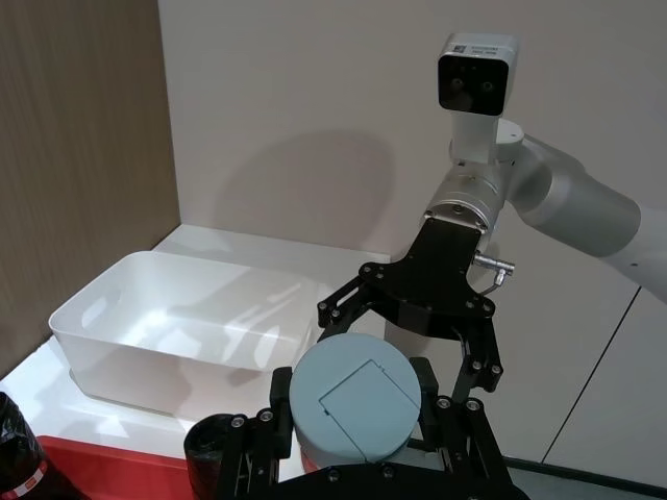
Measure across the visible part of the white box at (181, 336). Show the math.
Real size ~ 22.6 cm
Edges: (169, 413), (194, 259)
Size in pixels = sqrt((194 - 169)**2 + (413 - 259)**2) = 156 px
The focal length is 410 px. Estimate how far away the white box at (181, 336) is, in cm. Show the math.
Distance = focal length * real size / size in pixels = 410 * 22.6 / 156 = 59.4 cm
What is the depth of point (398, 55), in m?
0.745
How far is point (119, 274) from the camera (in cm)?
60.3
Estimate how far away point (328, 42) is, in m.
0.751
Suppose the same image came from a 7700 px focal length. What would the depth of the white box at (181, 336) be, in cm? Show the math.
Distance = focal length * real size / size in pixels = 7700 * 22.6 / 156 = 1115.5 cm
